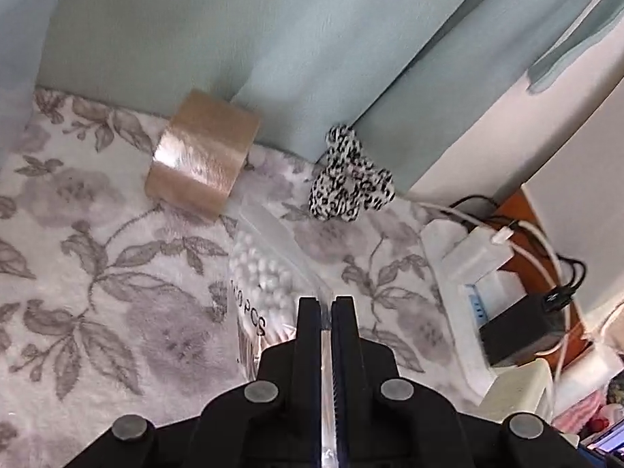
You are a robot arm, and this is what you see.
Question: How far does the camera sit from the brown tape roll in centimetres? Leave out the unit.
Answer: 25.6

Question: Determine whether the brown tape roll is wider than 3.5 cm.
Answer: yes

